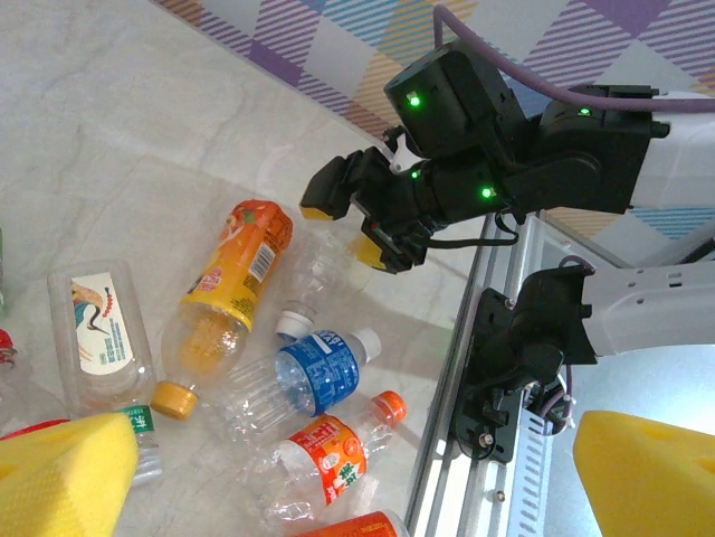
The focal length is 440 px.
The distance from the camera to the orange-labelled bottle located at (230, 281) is 36.0 centimeters.
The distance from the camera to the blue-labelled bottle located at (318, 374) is 34.7 centimeters.
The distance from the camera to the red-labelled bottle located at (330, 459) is 32.2 centimeters.
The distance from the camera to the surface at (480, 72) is 27.7 centimeters.
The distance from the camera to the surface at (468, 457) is 43.0 centimeters.
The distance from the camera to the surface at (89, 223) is 40.3 centimeters.
